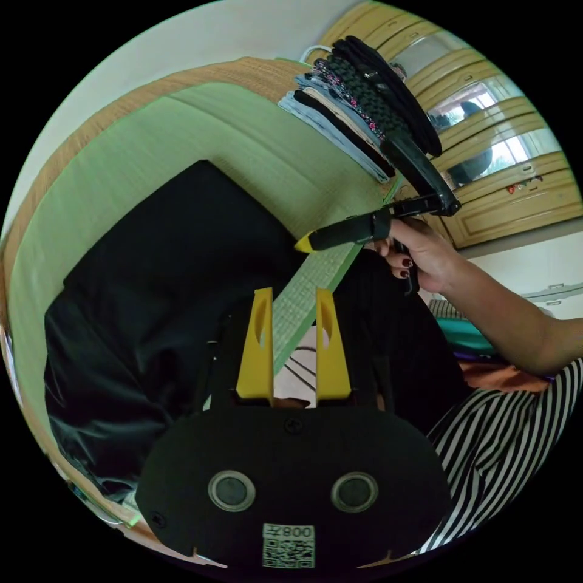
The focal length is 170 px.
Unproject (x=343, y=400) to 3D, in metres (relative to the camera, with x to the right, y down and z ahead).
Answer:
(0.020, 0.042, 0.062)

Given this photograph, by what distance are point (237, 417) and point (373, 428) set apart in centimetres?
4.7

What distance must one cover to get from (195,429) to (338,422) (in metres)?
0.049

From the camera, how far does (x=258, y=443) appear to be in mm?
42

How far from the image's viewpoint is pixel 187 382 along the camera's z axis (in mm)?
210

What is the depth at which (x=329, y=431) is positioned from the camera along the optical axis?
4.5 centimetres

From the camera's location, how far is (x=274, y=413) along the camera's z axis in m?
0.051

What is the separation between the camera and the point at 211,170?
228 mm

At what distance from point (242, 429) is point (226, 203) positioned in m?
0.287

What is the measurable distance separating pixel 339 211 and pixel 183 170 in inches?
13.92

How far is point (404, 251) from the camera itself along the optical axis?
180 millimetres

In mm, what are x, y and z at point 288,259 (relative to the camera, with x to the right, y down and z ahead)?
(-10, -61, 265)

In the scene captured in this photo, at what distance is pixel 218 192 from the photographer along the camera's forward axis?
0.761 feet

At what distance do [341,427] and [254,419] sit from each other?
1.15 inches

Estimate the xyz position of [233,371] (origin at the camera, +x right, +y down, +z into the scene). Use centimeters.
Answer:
(-2.8, 3.3, 7.0)

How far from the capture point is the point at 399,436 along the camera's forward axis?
0.041 m

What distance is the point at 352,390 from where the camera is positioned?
0.063m

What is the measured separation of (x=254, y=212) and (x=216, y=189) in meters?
0.079
